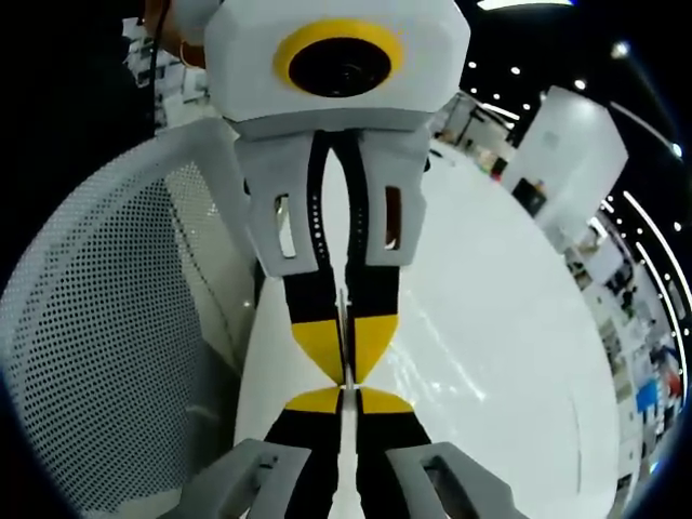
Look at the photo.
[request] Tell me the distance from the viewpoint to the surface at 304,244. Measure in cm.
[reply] 9.2 cm
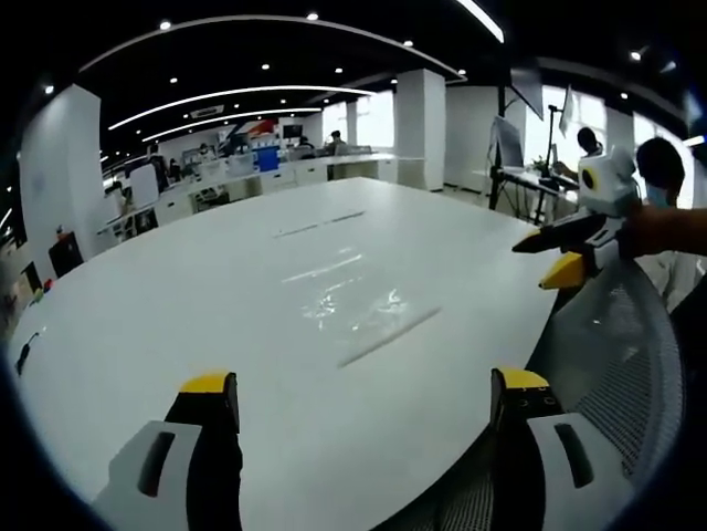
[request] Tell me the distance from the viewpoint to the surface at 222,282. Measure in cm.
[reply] 39.5 cm
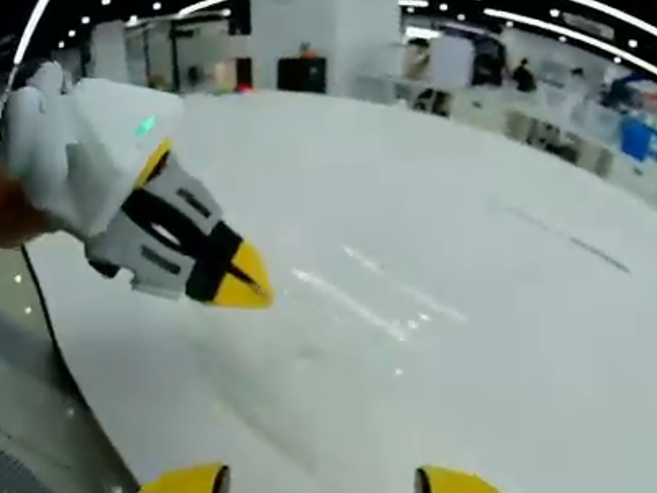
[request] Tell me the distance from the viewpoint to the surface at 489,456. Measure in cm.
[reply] 18.3 cm
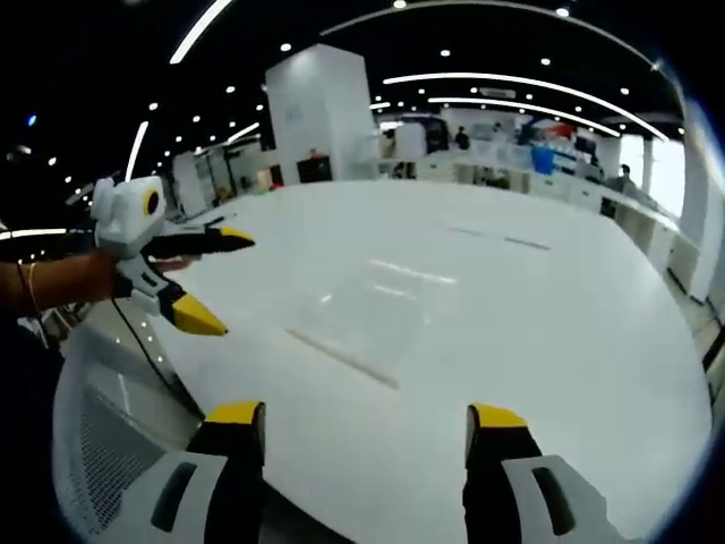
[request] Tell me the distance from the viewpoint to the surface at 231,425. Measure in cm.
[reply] 7.4 cm
